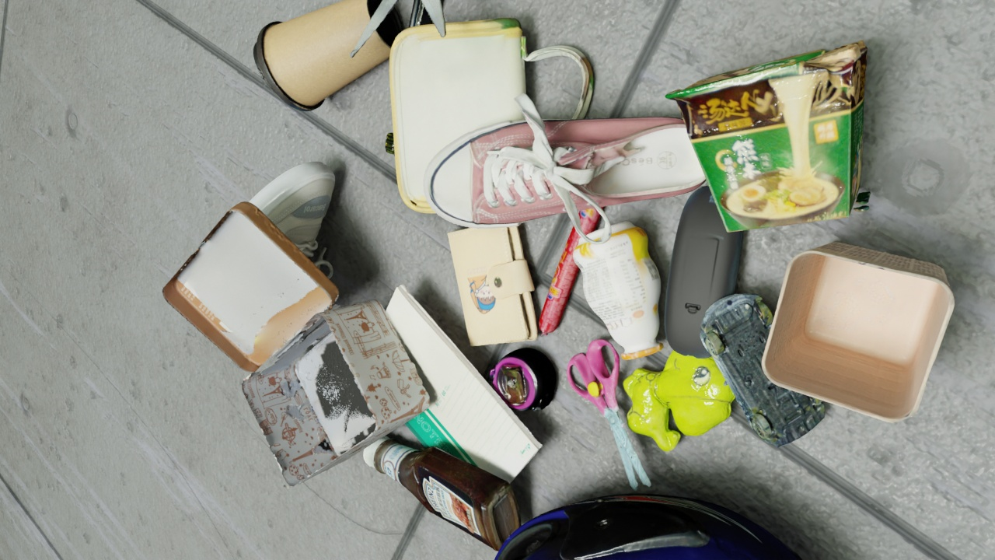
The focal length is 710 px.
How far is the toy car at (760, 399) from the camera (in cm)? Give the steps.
Edges: (720, 298), (800, 437)
True size: about 12.0 cm
Size in the image = sqrt((800 - 720)^2 + (437 - 298)^2) = 160 px
Depth = focal length * true size / size in the image = 710 * 12.0 / 160 = 53.2 cm
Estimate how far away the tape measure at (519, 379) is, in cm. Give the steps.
Edges: (490, 378), (557, 378)
True size: about 6.3 cm
Size in the image = 557 - 490 = 67 px
Depth = focal length * true size / size in the image = 710 * 6.3 / 67 = 66.8 cm
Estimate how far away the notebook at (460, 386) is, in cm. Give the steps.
Edges: (387, 305), (526, 465)
True size: about 21.5 cm
Size in the image = sqrt((526 - 387)^2 + (465 - 305)^2) = 212 px
Depth = focal length * true size / size in the image = 710 * 21.5 / 212 = 72.0 cm
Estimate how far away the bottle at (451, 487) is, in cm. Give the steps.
Edges: (375, 441), (519, 526)
True size: about 17.1 cm
Size in the image = sqrt((519 - 375)^2 + (526 - 441)^2) = 167 px
Depth = focal length * true size / size in the image = 710 * 17.1 / 167 = 72.7 cm
